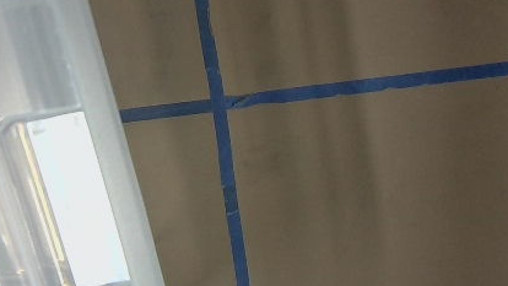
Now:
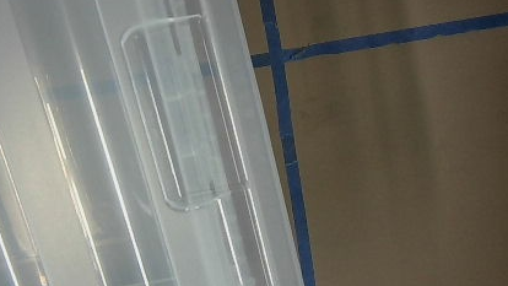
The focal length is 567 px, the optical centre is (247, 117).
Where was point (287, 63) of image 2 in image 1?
[230, 110]
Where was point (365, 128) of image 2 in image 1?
[310, 180]
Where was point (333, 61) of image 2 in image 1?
[278, 111]
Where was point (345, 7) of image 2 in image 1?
[292, 56]
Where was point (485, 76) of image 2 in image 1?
[438, 132]
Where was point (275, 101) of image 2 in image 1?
[216, 149]
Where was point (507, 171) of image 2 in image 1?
[458, 229]
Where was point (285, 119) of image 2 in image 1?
[226, 168]
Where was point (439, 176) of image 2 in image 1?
[387, 231]
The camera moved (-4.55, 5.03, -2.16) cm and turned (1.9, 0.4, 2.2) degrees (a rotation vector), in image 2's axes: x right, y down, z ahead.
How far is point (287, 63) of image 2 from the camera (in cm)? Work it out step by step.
Same point in image 1: (230, 110)
Lens distortion: small
With the camera's turn undone = (230, 110) rotated by (-1.9, -0.4, -2.2) degrees = (226, 130)
Shift in y = 130 - 63 = 67 px
Pixels from centre = 130 - 117 = 13 px
Depth = (focal length * move down - pixels from centre * move ahead) / shift = (567 * 5.03 - 13 * (-2.16)) / 67 = (2852.01 - (-28.08)) / 67 = 2880.09 / 67 = 43.0 cm
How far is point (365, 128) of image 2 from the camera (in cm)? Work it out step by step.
Same point in image 1: (310, 180)
Lens distortion: small
With the camera's turn undone = (310, 180) rotated by (-1.9, -0.4, -2.2) degrees = (309, 197)
Shift in y = 197 - 128 = 69 px
Pixels from centre = 197 - 117 = 80 px
Depth = (focal length * move down - pixels from centre * move ahead) / shift = (567 * 5.03 - 80 * (-2.16)) / 69 = (2852.01 - (-172.8)) / 69 = 3024.81 / 69 = 43.8 cm
